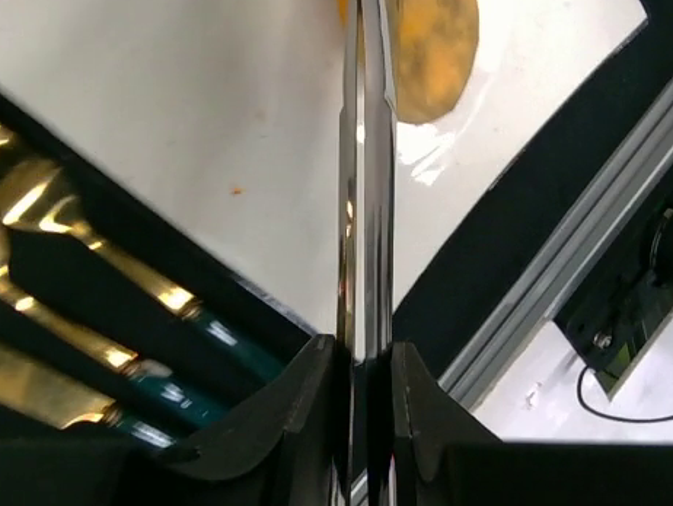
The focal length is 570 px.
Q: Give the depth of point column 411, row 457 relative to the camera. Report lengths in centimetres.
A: Approximately 7.2 centimetres.
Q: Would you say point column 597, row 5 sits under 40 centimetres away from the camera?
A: Yes.
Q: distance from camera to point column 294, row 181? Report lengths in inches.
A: Approximately 8.5 inches.
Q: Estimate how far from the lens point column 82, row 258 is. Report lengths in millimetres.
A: Approximately 199 millimetres.
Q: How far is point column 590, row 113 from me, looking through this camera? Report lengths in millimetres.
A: Approximately 283 millimetres.
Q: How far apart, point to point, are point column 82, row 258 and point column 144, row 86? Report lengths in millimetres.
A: Approximately 61 millimetres.
